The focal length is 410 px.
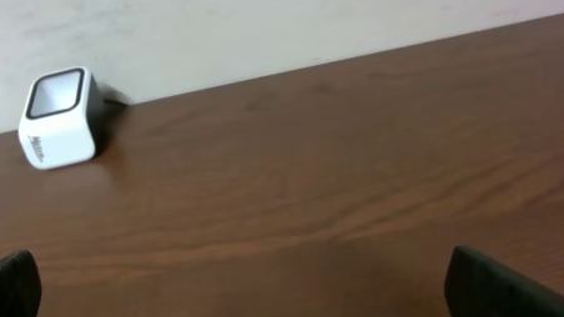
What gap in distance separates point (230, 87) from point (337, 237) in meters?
0.325

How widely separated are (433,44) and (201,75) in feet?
1.072

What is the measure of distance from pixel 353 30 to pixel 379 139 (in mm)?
219

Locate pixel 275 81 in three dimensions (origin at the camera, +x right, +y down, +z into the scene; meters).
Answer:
(-0.011, -0.107, 0.564)

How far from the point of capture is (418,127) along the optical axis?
417mm

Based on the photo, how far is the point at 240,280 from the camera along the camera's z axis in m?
0.298

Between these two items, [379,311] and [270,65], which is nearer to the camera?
[379,311]

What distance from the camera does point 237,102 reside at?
53.4 cm

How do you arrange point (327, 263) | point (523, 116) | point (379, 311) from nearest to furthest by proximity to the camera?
point (379, 311) < point (327, 263) < point (523, 116)

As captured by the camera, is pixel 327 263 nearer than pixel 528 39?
Yes

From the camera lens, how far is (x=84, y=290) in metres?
0.312

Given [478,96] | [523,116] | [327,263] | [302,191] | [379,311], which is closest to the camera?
[379,311]

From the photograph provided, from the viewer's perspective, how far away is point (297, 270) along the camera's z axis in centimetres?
29.8

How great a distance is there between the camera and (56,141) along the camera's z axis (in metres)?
0.453

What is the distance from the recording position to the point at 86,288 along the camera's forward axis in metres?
0.312

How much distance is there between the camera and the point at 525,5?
573 mm

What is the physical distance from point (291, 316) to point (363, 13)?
42.7 cm

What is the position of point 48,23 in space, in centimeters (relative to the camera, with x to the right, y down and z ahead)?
(-32.1, -18.6, 51.4)

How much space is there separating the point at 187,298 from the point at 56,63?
1.422 feet

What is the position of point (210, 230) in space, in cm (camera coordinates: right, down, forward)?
(-6.2, 6.1, 34.5)

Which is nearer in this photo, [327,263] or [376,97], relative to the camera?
[327,263]

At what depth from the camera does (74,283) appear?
1.044 feet

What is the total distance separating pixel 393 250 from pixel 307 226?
0.220 feet
